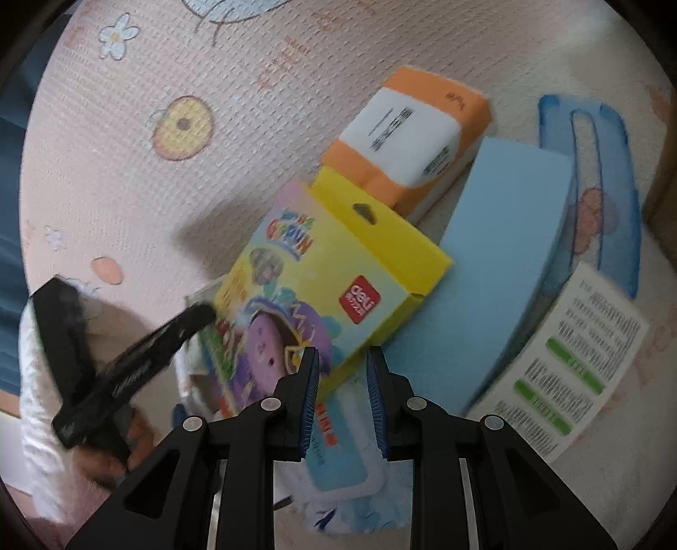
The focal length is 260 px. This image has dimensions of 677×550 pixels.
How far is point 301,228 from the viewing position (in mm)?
149

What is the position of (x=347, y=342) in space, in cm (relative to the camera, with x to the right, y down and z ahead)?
(0.3, 2.6, 11.9)

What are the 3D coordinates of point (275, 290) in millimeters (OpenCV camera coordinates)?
(-39, 2, 152)

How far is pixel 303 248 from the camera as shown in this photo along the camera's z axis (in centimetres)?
14.6

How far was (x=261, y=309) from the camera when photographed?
15.6 centimetres

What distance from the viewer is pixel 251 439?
0.199ft

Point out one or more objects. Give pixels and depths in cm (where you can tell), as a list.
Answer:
- white leaflet (567, 364)
- blue block (499, 237)
- orange-and-white pack (411, 136)
- colourful crayon box (322, 296): 13.2 cm
- wipes pack (343, 470)

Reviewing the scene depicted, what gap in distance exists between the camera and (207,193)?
231 millimetres

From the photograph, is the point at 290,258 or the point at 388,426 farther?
the point at 290,258

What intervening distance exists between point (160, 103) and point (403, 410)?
0.298 m

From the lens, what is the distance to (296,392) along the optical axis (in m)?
0.089

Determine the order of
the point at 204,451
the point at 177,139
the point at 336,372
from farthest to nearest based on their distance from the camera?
the point at 177,139 → the point at 336,372 → the point at 204,451

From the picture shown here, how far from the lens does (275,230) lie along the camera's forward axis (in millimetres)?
162

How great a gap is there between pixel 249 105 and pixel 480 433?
26.4 cm

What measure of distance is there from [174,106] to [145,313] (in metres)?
0.332

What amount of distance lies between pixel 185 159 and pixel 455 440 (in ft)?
0.956

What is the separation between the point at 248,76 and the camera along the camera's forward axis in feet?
0.515

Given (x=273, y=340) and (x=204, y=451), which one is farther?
(x=273, y=340)
